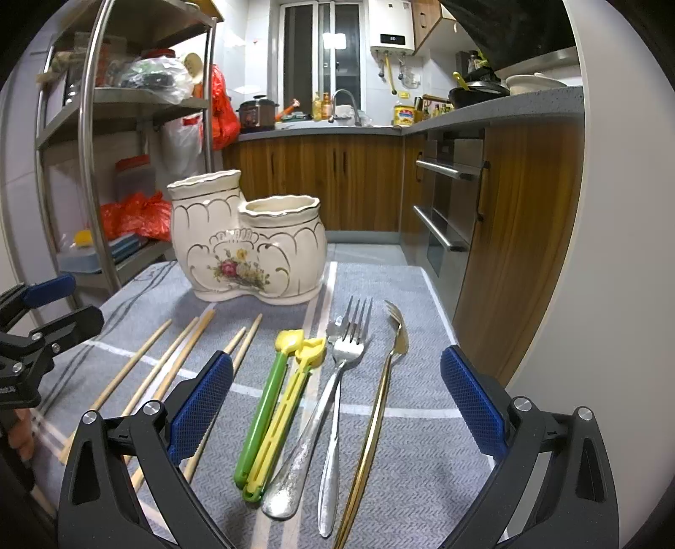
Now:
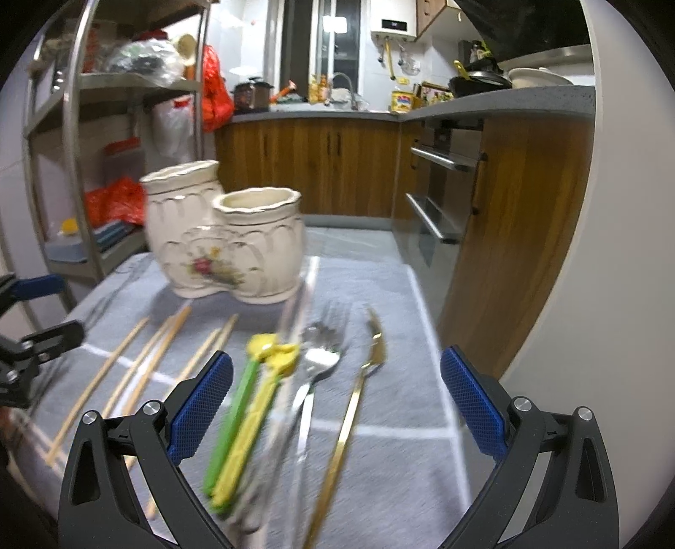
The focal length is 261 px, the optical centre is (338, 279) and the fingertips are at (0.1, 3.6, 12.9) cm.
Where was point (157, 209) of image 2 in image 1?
[183, 214]
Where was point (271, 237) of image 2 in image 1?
[296, 239]
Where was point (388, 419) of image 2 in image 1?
[415, 401]
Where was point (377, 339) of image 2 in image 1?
[399, 331]
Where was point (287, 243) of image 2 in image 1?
[311, 245]
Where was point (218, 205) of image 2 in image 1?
[245, 210]
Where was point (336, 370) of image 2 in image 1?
[362, 360]
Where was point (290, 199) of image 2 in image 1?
[313, 204]
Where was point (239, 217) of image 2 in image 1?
[266, 220]
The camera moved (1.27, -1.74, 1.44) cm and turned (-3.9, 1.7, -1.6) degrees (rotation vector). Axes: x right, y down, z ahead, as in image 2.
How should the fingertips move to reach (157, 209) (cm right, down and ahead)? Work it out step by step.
In image 1: (183, 214)
Lens distortion: too large to triangulate
Estimated depth ≈ 19.2 cm
Right of the camera ≈ -16.7 cm
Down from the camera ≈ -6.5 cm
From the fingertips = (right, down, depth) - fingertips = (-16.7, -6.5, 19.2) - (0.1, 3.6, 12.9) = (-16.8, -10.1, 6.3) cm
Between the fingers? no
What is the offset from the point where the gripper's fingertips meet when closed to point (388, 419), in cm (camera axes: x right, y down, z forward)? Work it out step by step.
In image 1: (415, 401)
Lens distortion: noticeable, but triangulation still works here
Without the rotation = (415, 401) rotated by (3.9, -1.7, 1.6) degrees = (402, 381)
Disparity in y = 381 - 419 = -38 px
Pixels from centre = 381 - 279 = 102 px
Depth = (focal length * move down - pixels from centre * move ahead) / disparity = (261 * (-1.74) - 102 * 1.44) / (-38) = (-454.14 - 146.88) / (-38) = -601.02 / (-38) = 15.8 cm
Right of the camera ≈ 3.5 cm
Down from the camera ≈ 9.6 cm
From the fingertips = (right, down, depth) - fingertips = (3.5, 9.6, 15.8) - (0.1, 3.6, 12.9) = (3.4, 6.0, 2.9) cm
Between the fingers? no
